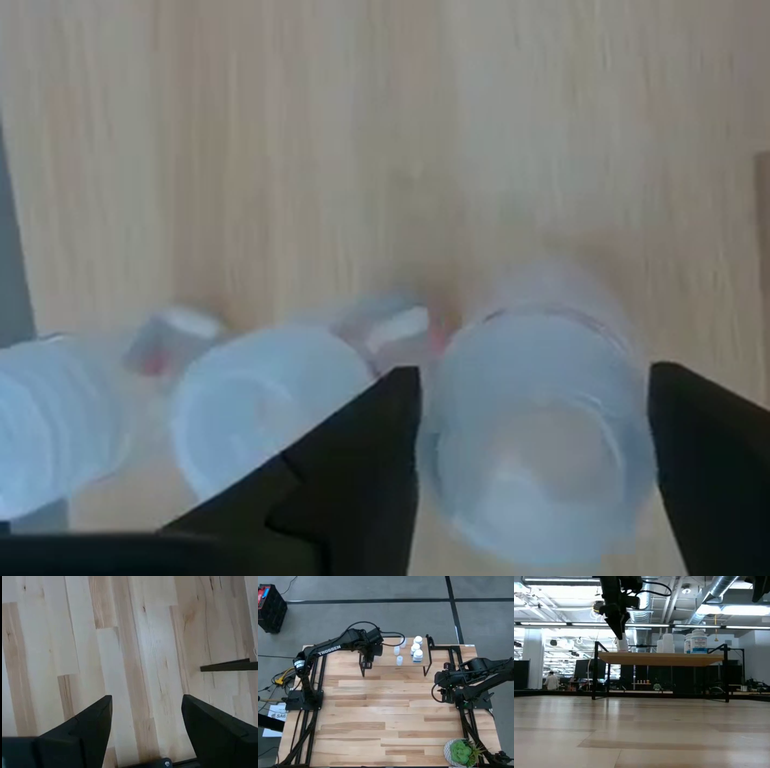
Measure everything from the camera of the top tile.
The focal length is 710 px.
What distance lies between the pale-blue bottle seen at <532, 447> and the tips of the gripper? In centimeters, please. Just the number.
1.4
